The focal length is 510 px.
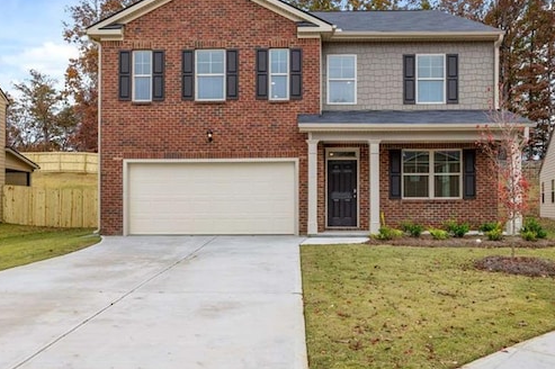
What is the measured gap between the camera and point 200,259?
9.47 meters

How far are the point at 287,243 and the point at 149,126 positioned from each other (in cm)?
528

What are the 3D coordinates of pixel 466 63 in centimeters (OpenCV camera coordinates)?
(538, -344, 1458)

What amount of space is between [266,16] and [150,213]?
20.7 feet

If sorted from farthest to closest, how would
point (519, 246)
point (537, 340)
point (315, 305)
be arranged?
point (519, 246), point (315, 305), point (537, 340)

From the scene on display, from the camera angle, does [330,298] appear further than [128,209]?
No

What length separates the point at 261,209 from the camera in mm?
14114

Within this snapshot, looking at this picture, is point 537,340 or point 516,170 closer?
point 537,340

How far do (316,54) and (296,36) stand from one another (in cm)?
74

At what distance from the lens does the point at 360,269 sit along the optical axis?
26.3 feet

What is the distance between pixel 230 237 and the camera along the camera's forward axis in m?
13.4

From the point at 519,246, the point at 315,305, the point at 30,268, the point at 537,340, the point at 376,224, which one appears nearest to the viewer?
the point at 537,340

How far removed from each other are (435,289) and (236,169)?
8.43 meters

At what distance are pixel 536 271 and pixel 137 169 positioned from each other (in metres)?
10.4

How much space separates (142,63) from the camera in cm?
1431

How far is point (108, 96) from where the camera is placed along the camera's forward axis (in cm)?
1425

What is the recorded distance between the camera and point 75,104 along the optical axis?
33651mm

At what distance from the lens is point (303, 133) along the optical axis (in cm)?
1374

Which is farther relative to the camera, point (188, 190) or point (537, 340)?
point (188, 190)

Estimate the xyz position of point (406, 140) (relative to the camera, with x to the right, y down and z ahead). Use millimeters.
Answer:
(3381, -1162, 13396)

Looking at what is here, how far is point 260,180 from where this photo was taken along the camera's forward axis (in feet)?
46.1

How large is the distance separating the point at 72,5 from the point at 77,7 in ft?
0.85

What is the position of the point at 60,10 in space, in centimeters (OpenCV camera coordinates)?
(-1236, -990, 2952)
